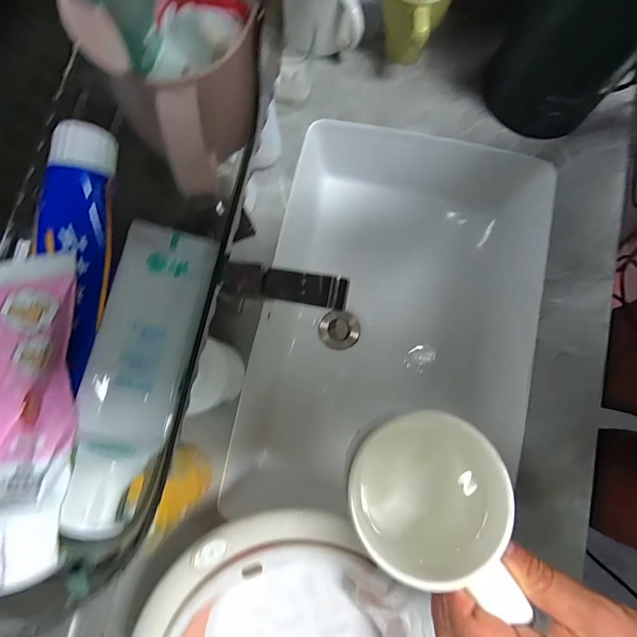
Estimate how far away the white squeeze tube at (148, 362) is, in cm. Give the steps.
Opposite edges: (173, 229), (85, 539)
Real span ~ 15.4 cm
Span in the image = sqrt((173 - 85)**2 + (539 - 229)**2) = 322 px
Focal length ~ 380 px
Depth = focal length * real span / span in the image = 380 * 15.4 / 322 = 18.2 cm
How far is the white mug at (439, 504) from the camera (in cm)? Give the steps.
Opposite edges: (436, 410), (436, 593)
Real span ~ 11.8 cm
Span in the image = 593 - 410 = 183 px
Depth = focal length * real span / span in the image = 380 * 11.8 / 183 = 24.5 cm
